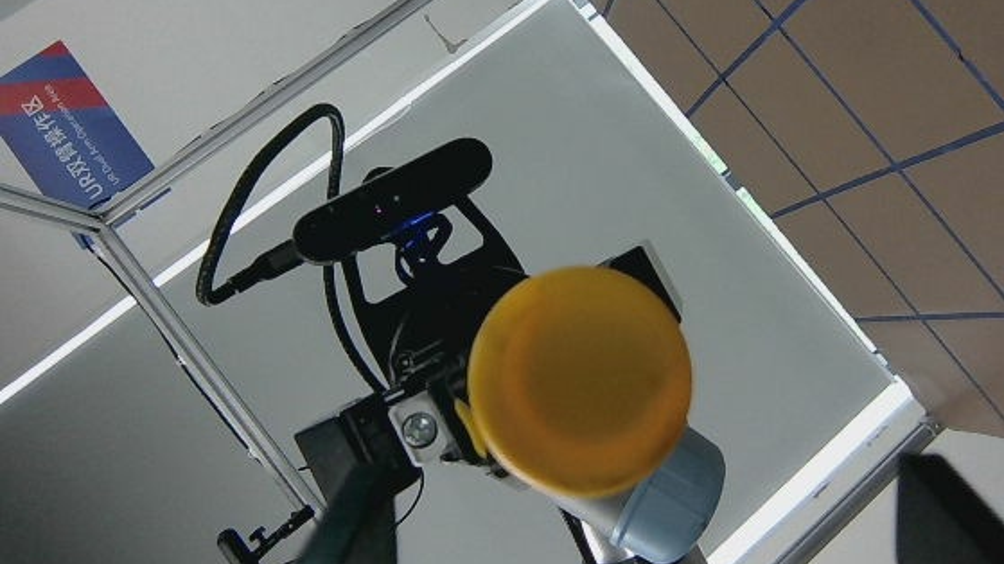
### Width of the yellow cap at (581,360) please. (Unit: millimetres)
Just about 42 mm.

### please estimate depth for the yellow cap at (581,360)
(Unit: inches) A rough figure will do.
Close to 6 in.

